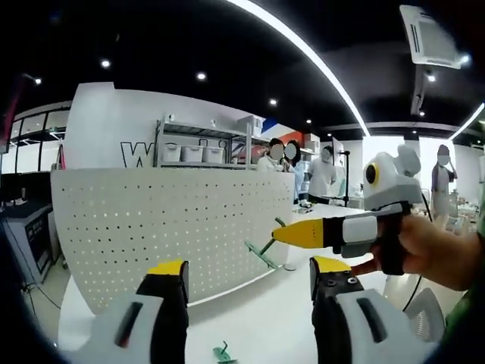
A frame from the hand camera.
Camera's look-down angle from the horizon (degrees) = 3
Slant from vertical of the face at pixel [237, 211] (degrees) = 0
